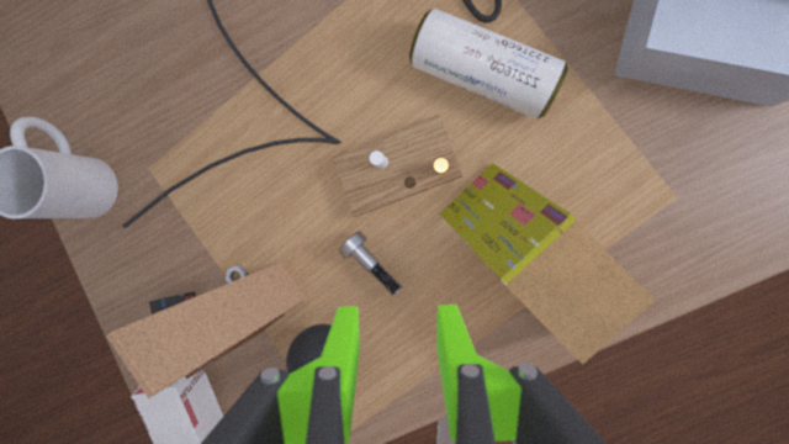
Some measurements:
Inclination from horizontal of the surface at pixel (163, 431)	16 deg
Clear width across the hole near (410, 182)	1 cm
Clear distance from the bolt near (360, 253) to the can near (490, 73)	16 cm
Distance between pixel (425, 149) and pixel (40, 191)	40 cm
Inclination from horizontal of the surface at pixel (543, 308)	0 deg
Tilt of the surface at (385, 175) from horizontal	0 deg
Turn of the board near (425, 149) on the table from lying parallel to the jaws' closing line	19 deg
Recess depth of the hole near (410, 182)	1 cm
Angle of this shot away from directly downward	7 deg
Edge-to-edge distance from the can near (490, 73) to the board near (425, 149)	3 cm
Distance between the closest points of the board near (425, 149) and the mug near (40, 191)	24 cm
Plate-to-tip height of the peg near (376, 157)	3 cm
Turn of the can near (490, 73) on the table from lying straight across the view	25 deg
